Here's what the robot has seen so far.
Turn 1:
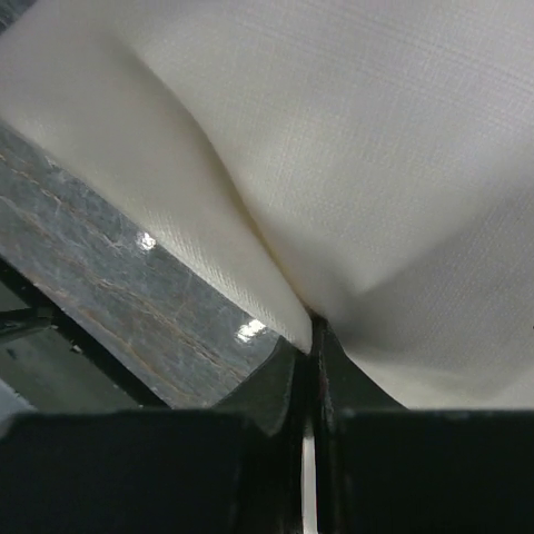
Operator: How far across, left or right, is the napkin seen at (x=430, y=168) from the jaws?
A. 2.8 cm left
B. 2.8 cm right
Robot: B
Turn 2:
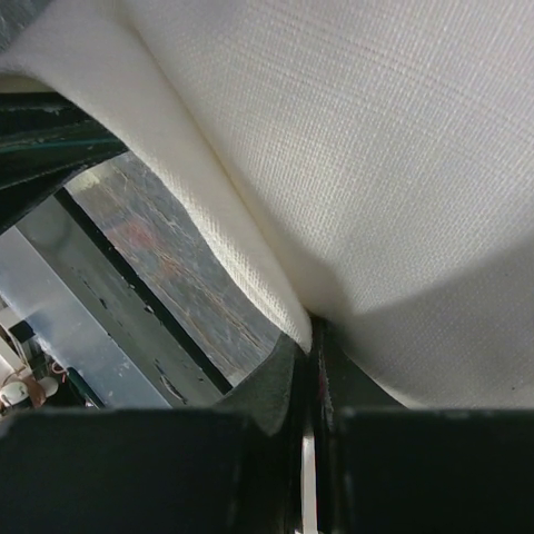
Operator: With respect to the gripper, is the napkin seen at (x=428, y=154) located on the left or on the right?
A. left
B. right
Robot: B
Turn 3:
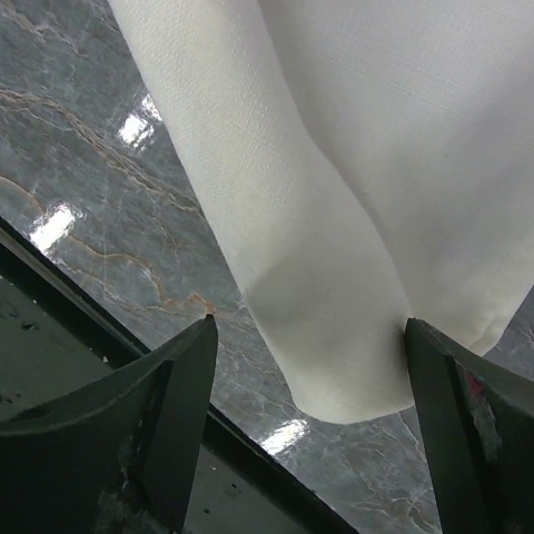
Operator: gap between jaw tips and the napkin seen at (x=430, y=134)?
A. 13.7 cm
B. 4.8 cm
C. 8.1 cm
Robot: C
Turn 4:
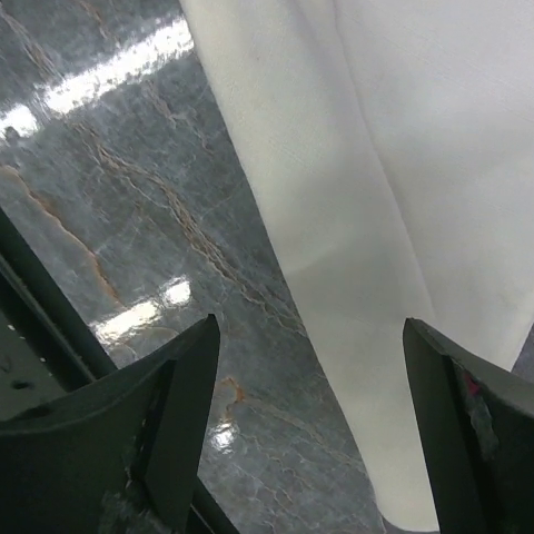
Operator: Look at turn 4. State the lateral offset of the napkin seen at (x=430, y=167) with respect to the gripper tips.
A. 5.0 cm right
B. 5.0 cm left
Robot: A
